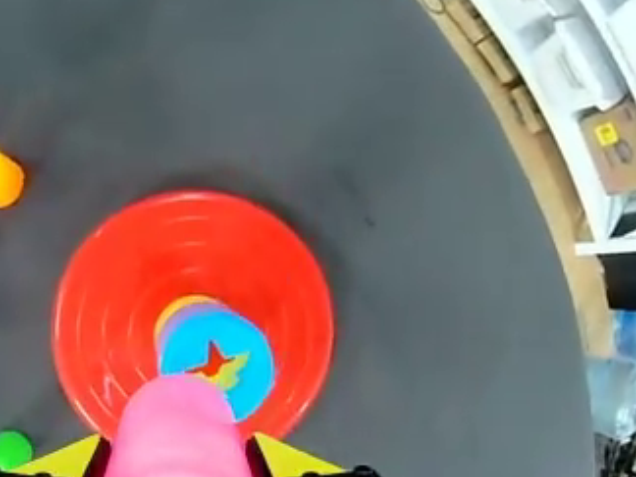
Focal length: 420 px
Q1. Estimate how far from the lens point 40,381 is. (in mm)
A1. Approximately 201 mm

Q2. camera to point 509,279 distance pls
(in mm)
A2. Approximately 326 mm

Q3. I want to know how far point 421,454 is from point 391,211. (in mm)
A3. Approximately 182 mm

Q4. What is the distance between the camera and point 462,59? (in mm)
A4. Approximately 337 mm

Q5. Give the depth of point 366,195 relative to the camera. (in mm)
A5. Approximately 286 mm

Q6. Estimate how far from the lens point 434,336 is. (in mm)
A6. Approximately 295 mm

